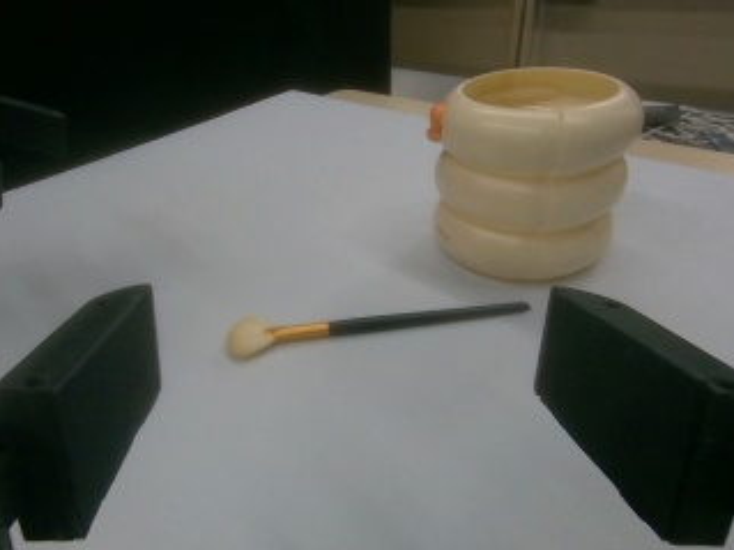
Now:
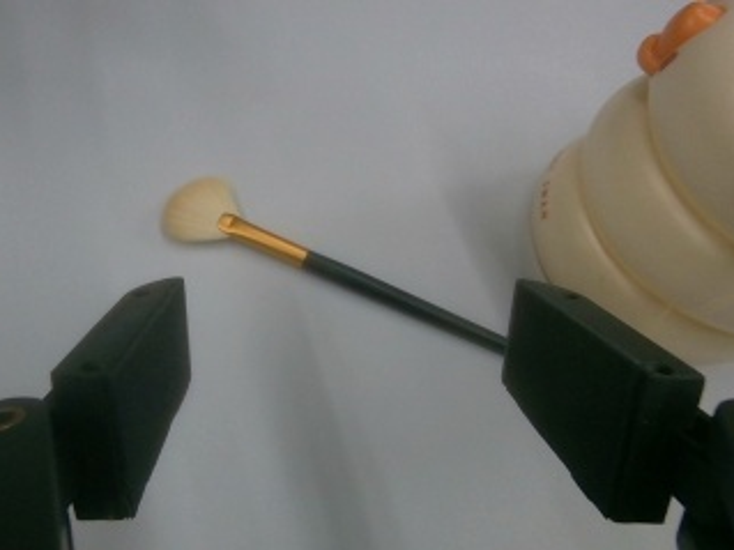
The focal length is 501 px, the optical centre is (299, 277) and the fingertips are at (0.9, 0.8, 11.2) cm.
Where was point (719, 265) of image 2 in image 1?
[533, 191]
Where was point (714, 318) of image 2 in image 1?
[560, 222]
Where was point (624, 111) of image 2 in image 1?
[445, 165]
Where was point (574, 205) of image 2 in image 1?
[459, 223]
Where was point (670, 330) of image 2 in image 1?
[551, 248]
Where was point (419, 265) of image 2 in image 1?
[397, 300]
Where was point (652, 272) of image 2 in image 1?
[512, 219]
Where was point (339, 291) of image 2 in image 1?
[361, 336]
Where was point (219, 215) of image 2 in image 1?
[262, 331]
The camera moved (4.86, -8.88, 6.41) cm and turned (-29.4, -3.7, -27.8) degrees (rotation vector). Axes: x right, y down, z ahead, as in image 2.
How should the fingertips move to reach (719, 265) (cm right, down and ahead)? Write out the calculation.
Match in image 1: (533, 191)
Lens distortion: small
Corrected for the turn = (533, 191) rotated by (29.4, 3.7, 27.8) degrees = (708, 49)
Parallax in y = 49 - 265 = -216 px
Pixels from centre = 49 - 277 = -228 px
Depth = (focal length · move down - pixels from centre · move ahead) / parallax = (501 · (-8.88) - (-228) · 6.41) / (-216) = (-4448.88 - (-1461.48)) / (-216) = -2987.4 / (-216) = 13.8 cm
Right of the camera = (x - centre x) · depth / focal length = (719 - 299) · 13.8 / 501 = 11.6 cm
Down from the camera = (y - centre y) · depth / focal length = (265 - 277) · 13.8 / 501 = -0.3 cm
From the fingertips = (right, down, depth) - fingertips = (11.6, -0.3, 13.8) - (0.9, 0.8, 11.2) = (10.7, -1.1, 2.6) cm
Between the fingers? no
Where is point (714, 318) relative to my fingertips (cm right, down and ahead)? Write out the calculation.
Match in image 1: (560, 222)
Lens distortion: small
Corrected for the turn = (560, 222) rotated by (29.4, 3.7, 27.8) degrees = (704, 101)
Parallax in y = 101 - 318 = -217 px
Pixels from centre = 101 - 277 = -176 px
Depth = (focal length · move down - pixels from centre · move ahead) / parallax = (501 · (-8.88) - (-176) · 6.41) / (-217) = (-4448.88 - (-1128.16)) / (-217) = -3320.72 / (-217) = 15.3 cm
Right of the camera = (x - centre x) · depth / focal length = (714 - 299) · 15.3 / 501 = 12.7 cm
Down from the camera = (y - centre y) · depth / focal length = (318 - 277) · 15.3 / 501 = 1.3 cm
From the fingertips = (right, down, depth) - fingertips = (12.7, 1.3, 15.3) - (0.9, 0.8, 11.2) = (11.8, 0.5, 4.1) cm
Between the fingers? no
